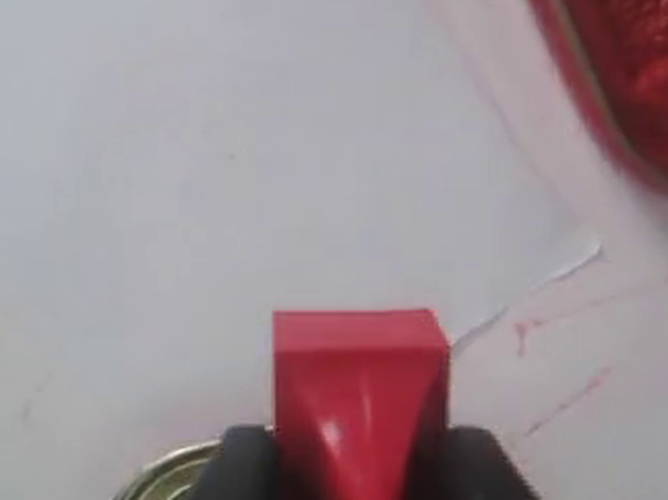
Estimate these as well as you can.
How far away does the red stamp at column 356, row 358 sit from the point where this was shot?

116 millimetres

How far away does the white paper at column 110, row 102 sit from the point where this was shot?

218 millimetres

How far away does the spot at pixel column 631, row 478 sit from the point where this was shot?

222 millimetres

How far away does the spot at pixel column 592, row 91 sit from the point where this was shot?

211 millimetres

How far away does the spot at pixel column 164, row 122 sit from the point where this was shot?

218 millimetres

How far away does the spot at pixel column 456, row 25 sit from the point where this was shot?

217 millimetres

